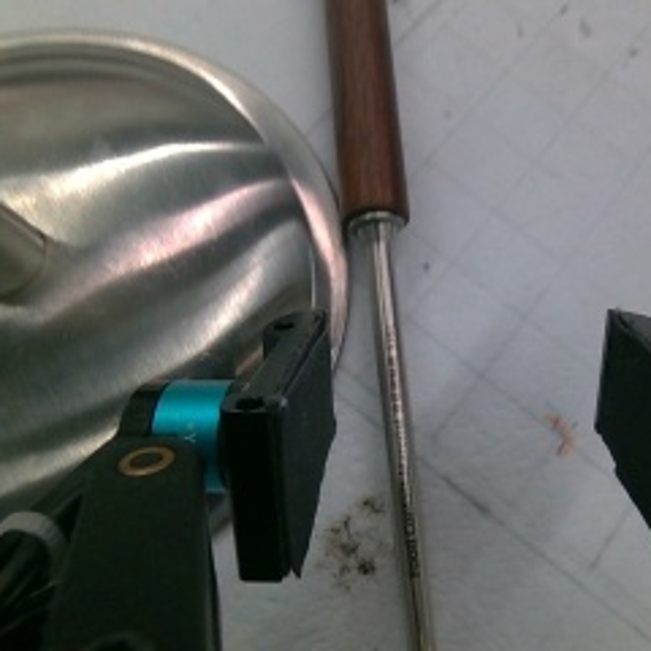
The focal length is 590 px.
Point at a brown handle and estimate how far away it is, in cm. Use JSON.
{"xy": [372, 169], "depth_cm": 14.6}
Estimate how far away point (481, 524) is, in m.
0.141
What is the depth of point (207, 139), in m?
0.158
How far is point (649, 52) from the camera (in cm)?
18.2
